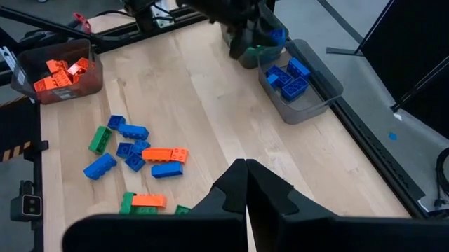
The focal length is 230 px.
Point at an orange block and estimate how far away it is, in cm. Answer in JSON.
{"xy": [155, 154], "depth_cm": 52.4}
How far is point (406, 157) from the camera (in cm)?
134.8
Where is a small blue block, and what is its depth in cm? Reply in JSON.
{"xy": [117, 120], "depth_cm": 57.5}
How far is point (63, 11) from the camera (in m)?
2.236
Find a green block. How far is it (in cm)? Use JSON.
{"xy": [97, 147], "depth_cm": 53.2}
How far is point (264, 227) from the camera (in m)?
0.074
